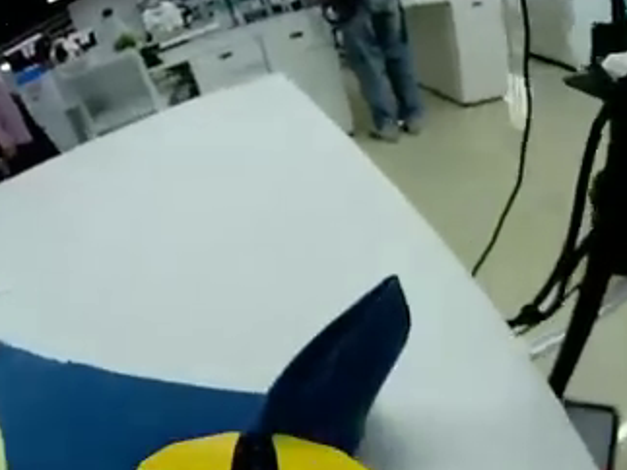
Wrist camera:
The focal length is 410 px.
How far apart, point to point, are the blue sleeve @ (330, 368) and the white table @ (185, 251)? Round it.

29 centimetres

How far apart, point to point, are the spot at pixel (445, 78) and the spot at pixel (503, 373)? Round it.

276 centimetres

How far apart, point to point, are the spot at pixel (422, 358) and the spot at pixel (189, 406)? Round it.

15 centimetres

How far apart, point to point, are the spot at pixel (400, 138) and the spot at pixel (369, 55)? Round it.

53 centimetres

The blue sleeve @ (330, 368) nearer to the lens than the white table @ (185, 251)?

yes

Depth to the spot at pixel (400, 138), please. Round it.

231 centimetres

